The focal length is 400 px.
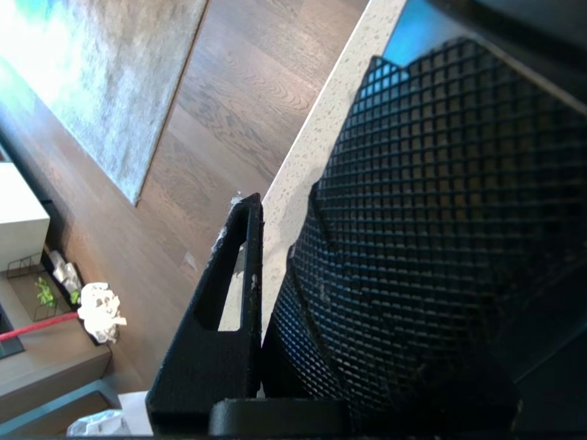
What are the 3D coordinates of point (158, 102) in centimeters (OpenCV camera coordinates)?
(-63.8, -54.8, 179.9)

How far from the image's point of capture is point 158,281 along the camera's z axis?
6.676 feet

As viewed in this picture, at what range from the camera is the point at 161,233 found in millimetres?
1961

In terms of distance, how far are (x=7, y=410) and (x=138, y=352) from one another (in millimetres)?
716

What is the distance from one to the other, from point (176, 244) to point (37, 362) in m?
1.149

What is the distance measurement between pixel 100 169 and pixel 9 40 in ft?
4.048

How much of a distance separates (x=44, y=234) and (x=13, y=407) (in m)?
1.045

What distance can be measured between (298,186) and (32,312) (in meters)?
2.678

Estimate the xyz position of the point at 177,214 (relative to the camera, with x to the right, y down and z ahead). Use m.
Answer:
(-0.571, -0.026, 1.872)

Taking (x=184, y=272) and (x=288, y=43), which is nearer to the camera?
(x=288, y=43)

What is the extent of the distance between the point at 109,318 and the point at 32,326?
0.477 metres

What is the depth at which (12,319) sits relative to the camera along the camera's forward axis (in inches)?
90.80

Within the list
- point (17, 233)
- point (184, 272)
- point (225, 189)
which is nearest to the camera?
point (225, 189)

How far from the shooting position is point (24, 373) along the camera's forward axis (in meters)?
2.047

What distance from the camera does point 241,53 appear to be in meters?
1.481

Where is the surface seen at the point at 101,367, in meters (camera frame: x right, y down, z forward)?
(-1.242, 0.954, 2.433)

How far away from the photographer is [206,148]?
167.9cm

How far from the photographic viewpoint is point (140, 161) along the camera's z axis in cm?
195.3

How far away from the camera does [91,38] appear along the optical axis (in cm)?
197.5

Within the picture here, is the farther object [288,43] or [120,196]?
[120,196]

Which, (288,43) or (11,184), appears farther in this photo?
(11,184)

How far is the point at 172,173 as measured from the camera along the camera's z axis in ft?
6.024

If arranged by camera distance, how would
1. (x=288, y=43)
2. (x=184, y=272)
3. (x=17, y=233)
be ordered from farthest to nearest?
(x=17, y=233) → (x=184, y=272) → (x=288, y=43)
